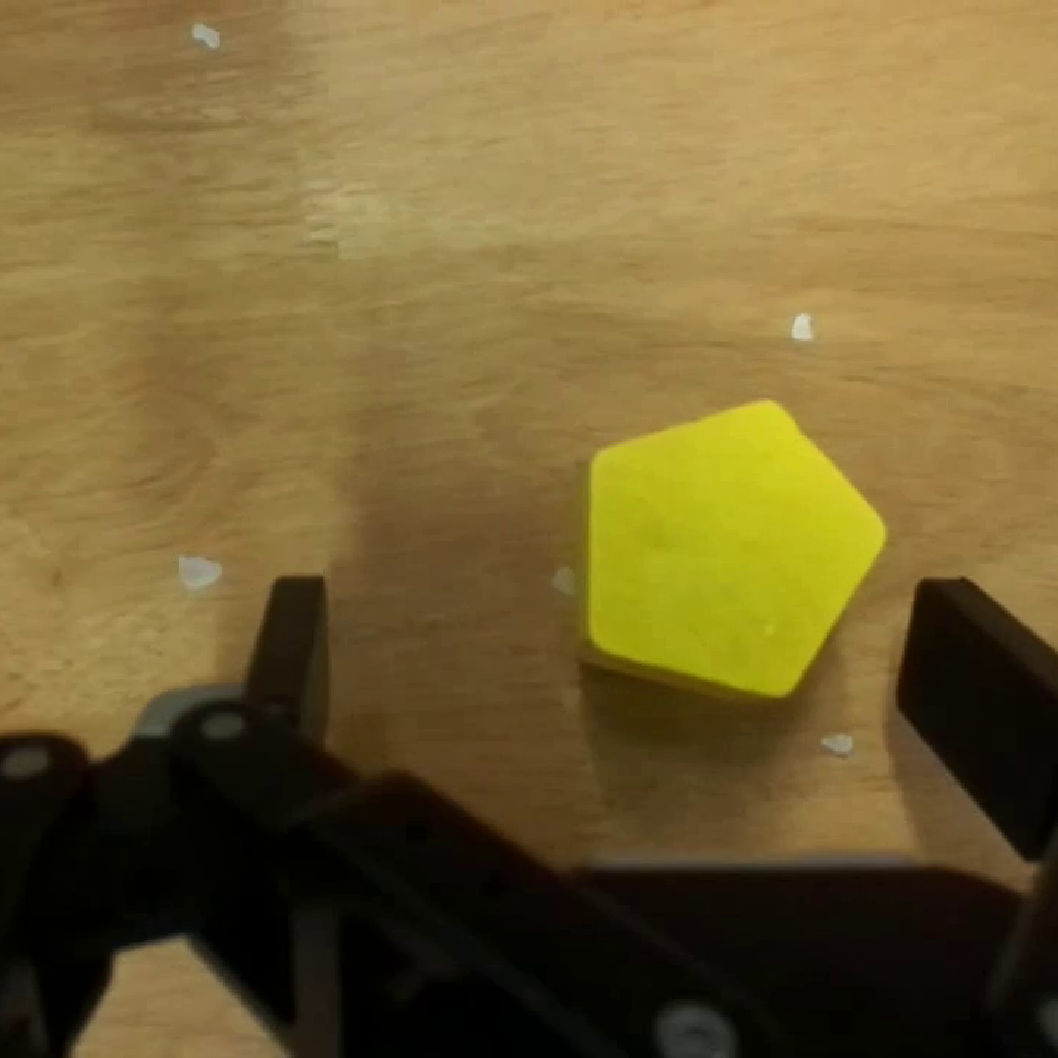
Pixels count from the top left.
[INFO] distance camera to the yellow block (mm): 141
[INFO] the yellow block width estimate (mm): 38
